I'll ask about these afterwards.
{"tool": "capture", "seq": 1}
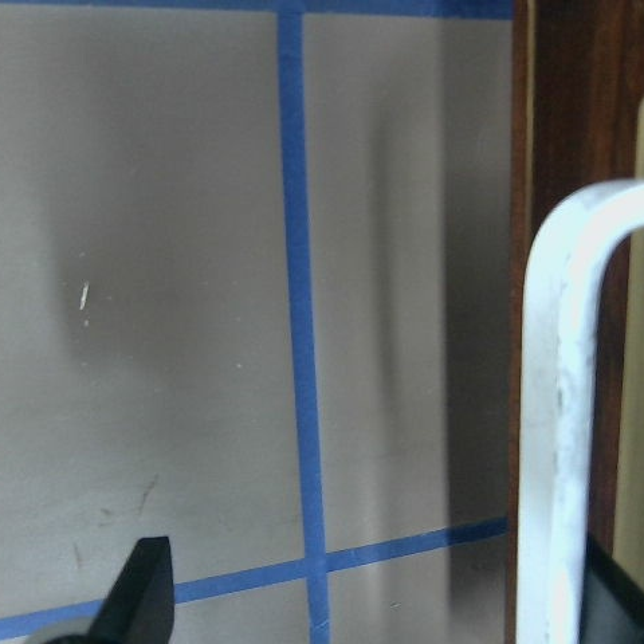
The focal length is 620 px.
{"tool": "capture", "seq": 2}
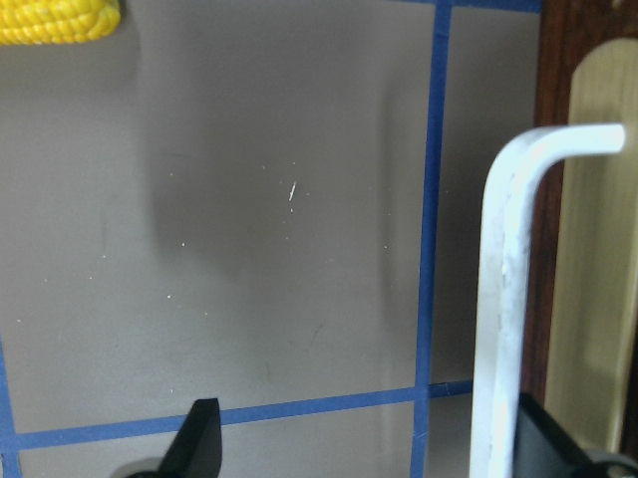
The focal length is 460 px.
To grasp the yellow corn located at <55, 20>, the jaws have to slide left.
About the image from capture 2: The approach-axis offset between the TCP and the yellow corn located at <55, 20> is 0.037 metres.
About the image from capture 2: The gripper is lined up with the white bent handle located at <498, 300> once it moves 0.037 metres right and 0.044 metres up.
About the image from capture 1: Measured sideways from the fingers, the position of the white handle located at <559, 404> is 0.036 metres right.
